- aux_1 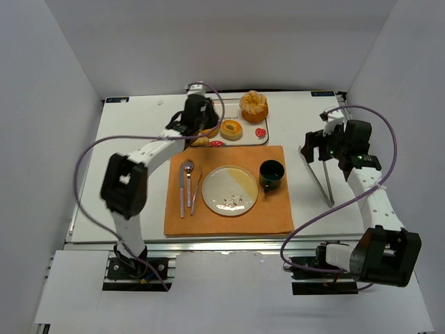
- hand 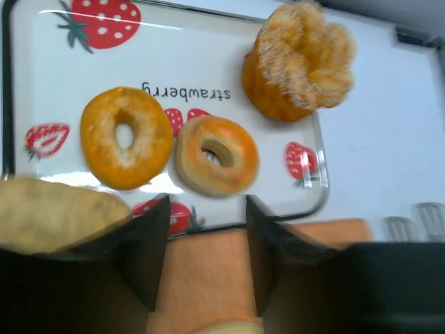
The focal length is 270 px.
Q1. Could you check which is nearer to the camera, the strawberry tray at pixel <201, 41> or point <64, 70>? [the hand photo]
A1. point <64, 70>

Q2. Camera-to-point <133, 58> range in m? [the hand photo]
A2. 0.301

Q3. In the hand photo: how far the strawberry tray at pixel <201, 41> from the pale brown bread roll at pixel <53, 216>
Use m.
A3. 0.256

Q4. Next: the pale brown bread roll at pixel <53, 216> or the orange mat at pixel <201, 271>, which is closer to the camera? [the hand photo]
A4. pale brown bread roll

